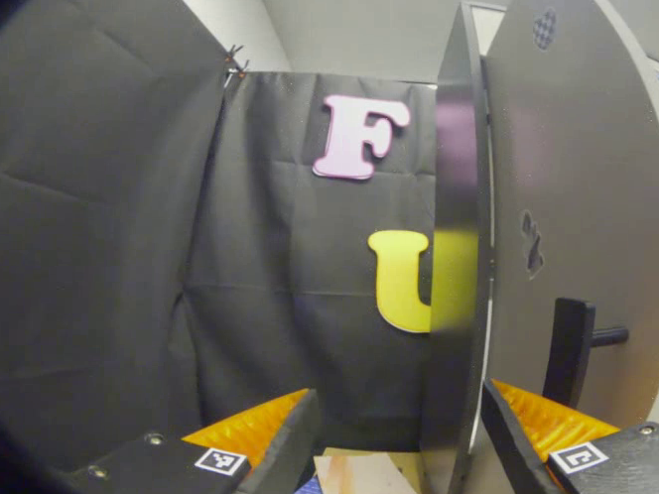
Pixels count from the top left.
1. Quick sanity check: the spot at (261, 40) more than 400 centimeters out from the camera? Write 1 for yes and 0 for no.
0
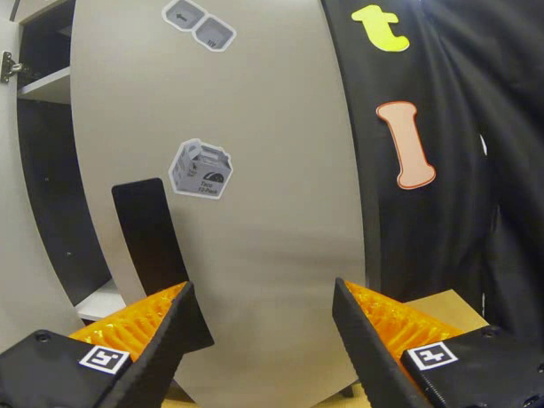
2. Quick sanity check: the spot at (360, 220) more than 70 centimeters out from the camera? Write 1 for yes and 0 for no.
0
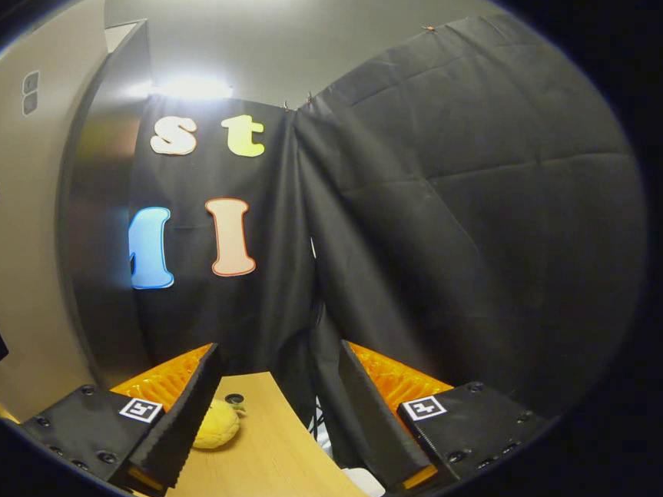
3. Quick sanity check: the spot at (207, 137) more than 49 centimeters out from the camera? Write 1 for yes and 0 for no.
1
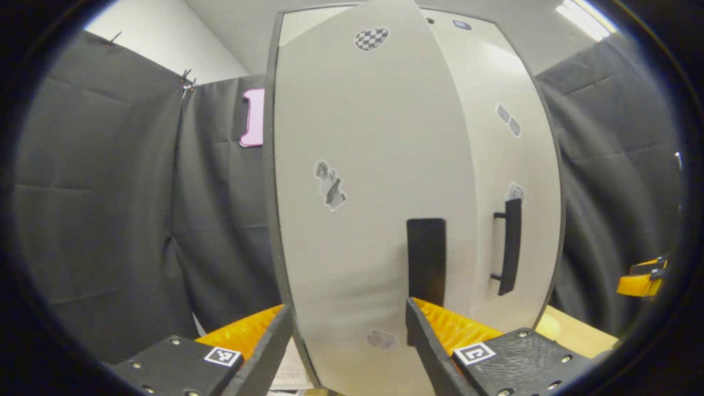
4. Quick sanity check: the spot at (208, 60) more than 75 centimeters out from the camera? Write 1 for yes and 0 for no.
1
